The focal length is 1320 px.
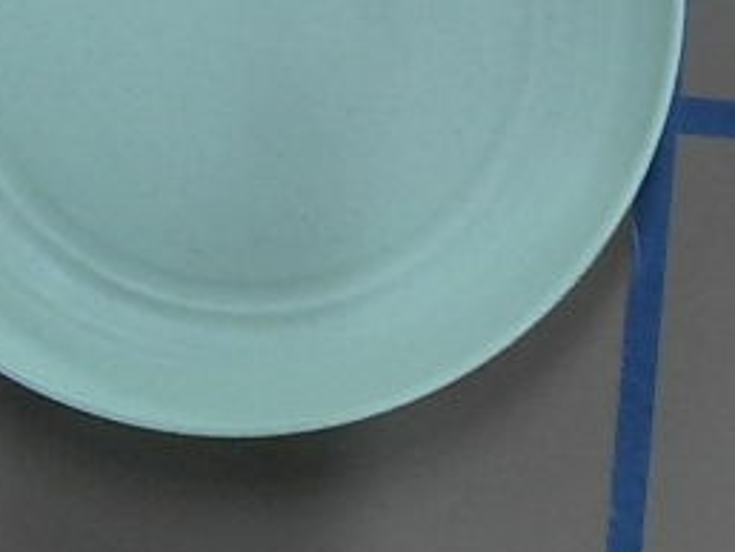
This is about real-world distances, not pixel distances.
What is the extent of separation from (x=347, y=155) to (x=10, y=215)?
90 mm

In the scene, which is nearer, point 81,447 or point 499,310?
point 499,310

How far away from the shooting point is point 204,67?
0.37 m

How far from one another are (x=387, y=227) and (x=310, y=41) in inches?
2.14

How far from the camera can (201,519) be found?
36.6 centimetres

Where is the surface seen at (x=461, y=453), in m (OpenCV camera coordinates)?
(0.026, 0.049, 0.363)

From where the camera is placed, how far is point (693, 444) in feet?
1.18

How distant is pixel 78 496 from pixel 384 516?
8.4 centimetres

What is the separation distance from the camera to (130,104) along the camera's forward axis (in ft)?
1.20

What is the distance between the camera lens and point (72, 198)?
36.4 cm

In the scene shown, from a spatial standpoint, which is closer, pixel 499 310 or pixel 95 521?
pixel 499 310

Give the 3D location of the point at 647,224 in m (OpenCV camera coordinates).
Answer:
(0.078, -0.014, 0.362)

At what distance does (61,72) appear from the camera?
0.37 m

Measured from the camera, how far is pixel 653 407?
360 millimetres

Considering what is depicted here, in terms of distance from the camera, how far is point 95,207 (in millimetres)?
364

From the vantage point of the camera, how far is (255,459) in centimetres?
36.6

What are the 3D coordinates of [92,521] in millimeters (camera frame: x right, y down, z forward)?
(-75, 68, 368)

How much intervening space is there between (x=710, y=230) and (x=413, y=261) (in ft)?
0.27

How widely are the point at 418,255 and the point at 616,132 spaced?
0.06 meters

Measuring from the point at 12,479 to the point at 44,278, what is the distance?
0.06 m
